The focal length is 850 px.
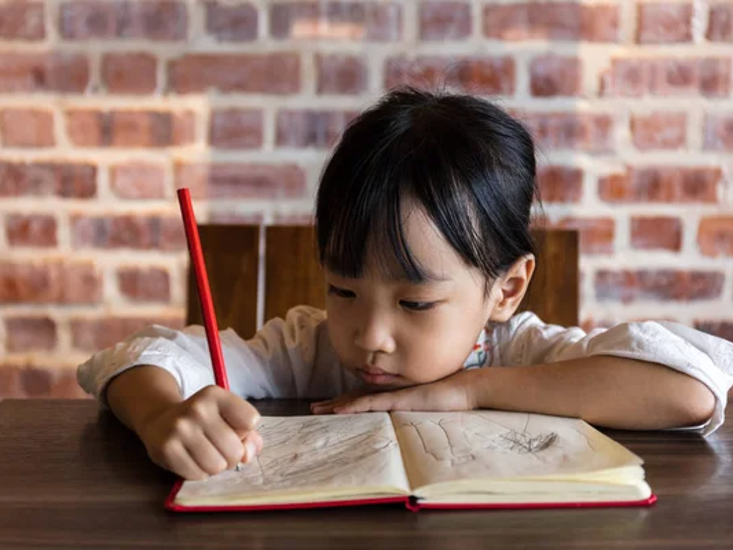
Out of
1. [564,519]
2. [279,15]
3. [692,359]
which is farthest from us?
[279,15]

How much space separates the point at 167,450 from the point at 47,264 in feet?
3.19

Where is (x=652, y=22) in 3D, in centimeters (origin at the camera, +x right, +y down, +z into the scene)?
(48, -42, 142)

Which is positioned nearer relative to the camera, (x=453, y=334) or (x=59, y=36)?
(x=453, y=334)

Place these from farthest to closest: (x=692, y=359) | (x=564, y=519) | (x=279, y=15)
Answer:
(x=279, y=15), (x=692, y=359), (x=564, y=519)

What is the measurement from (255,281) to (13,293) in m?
0.56

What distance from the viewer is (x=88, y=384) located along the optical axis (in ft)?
2.83

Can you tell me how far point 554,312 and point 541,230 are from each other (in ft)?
0.38

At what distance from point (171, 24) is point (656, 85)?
82cm

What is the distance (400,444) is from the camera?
636mm

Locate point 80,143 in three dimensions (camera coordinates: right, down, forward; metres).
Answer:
(-0.48, -0.22, 1.43)

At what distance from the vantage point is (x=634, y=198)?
4.73 ft

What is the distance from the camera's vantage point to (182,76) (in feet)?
4.65

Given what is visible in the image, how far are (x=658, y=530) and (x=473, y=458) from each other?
0.13 m

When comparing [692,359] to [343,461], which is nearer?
[343,461]

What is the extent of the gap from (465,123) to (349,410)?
33 centimetres

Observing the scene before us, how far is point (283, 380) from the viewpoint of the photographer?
101 centimetres

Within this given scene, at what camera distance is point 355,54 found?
1.42m

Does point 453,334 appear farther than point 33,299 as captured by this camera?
No

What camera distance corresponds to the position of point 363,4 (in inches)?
55.4

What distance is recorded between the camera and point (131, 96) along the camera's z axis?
142 centimetres

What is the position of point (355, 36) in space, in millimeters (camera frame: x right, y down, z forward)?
(-18, -398, 1416)

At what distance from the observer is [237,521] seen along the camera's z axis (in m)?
0.51
